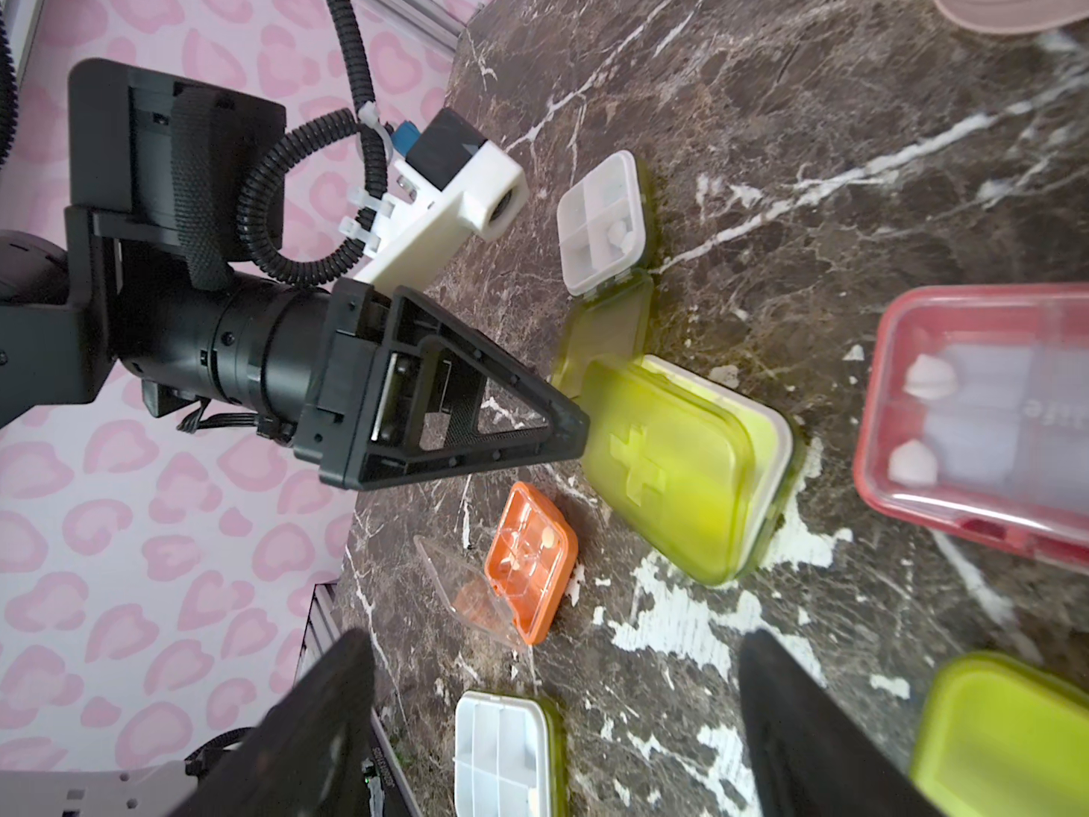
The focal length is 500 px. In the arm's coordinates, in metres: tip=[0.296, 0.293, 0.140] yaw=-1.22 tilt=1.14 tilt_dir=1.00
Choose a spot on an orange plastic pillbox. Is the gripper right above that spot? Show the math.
Orange plastic pillbox: at (533, 548)
Going straight down, the gripper lands at: (866, 620)
Offset right in the picture: about -0.173 m
Offset up in the picture: about 0.024 m
Picture right, in the arm's axes = (cos(yaw), sin(yaw)) = (cos(-1.22), sin(-1.22)) = (0.344, -0.939)
Picture up, in the arm's axes = (-sin(yaw), cos(yaw)) = (0.939, 0.344)
Move = offset right * picture right + offset up * picture up = -0.173 * (0.344, -0.939) + 0.024 * (0.939, 0.344) = (-0.037, 0.171) m
Goal = tip + move = (0.296, 0.293) + (-0.037, 0.171) = (0.259, 0.464) m
Distance to move = sqrt((-0.037)^2 + 0.171^2) = 0.175 m
Lined up (within 0.02 m)? 0.175 >= 0.02, so no
